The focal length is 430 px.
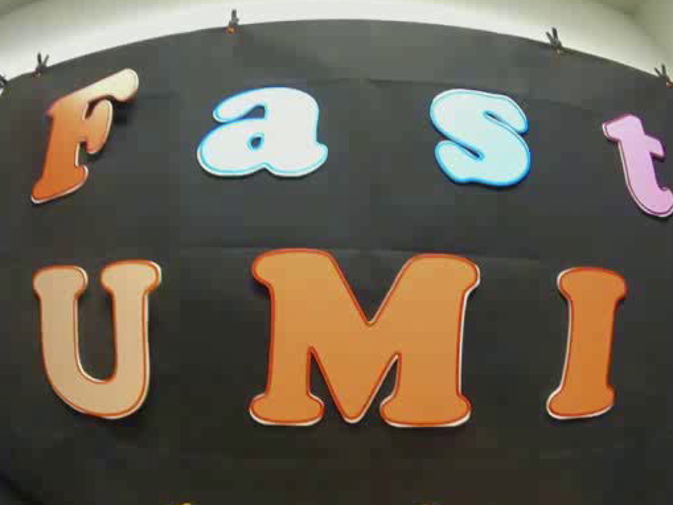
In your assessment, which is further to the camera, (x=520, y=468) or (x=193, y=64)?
(x=193, y=64)

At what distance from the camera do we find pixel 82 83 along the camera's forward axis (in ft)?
2.958

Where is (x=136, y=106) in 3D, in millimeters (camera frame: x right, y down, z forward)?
(-438, -406, 848)

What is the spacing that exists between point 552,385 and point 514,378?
0.287ft

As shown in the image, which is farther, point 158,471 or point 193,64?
point 193,64

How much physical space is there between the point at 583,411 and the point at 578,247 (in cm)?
36.5

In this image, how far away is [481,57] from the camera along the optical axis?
879 mm

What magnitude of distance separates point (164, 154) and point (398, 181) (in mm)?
474

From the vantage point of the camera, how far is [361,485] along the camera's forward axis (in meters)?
0.670

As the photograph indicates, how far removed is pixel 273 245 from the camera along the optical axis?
0.756m

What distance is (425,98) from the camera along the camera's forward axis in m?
0.864

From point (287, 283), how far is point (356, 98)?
1.548 ft

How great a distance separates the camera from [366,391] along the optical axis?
68.9cm

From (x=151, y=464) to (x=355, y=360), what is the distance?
1.487 ft

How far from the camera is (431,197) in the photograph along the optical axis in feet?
2.630

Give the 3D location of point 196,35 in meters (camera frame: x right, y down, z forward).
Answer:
(-0.330, -0.657, 0.914)

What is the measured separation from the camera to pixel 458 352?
27.48 inches

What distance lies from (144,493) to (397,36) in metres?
1.283

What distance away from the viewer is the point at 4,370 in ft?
2.355

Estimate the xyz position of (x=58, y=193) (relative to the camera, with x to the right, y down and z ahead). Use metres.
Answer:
(-0.614, -0.187, 0.807)
